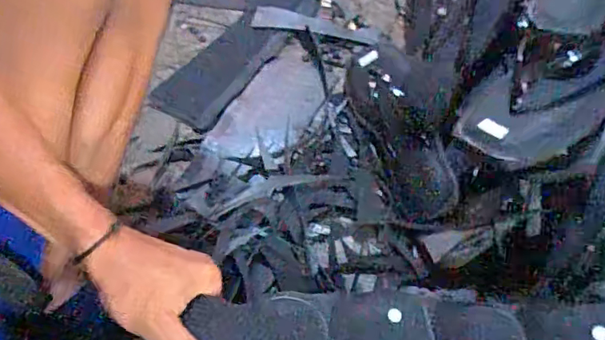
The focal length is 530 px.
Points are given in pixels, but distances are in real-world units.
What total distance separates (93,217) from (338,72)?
443 millimetres

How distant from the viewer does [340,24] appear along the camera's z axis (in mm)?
769

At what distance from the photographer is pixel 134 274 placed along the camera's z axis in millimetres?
348

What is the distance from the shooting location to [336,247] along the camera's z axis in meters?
0.582

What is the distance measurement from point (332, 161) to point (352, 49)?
18.9cm

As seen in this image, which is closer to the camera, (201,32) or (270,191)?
(270,191)

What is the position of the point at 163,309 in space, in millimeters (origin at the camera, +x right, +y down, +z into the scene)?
(-91, 91, 343)

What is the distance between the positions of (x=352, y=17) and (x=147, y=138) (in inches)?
13.51

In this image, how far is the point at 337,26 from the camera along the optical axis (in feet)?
2.496

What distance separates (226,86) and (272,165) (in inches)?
6.20

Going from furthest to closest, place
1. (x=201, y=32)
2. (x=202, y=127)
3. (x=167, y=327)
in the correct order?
1. (x=201, y=32)
2. (x=202, y=127)
3. (x=167, y=327)

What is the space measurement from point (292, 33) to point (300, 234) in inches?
12.57

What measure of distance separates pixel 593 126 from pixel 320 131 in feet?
0.956

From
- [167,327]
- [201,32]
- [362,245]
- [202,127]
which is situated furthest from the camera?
[201,32]

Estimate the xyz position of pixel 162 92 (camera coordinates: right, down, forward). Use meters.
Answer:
(-0.188, -0.104, 0.697)

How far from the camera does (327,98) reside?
68.8 cm

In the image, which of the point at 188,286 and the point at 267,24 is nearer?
the point at 188,286

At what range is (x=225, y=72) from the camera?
2.383ft

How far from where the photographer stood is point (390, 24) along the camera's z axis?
2.510ft

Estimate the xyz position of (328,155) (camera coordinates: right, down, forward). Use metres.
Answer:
(0.030, -0.018, 0.637)

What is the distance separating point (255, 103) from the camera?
685 millimetres

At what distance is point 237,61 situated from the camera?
73.7cm

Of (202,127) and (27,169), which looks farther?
(202,127)
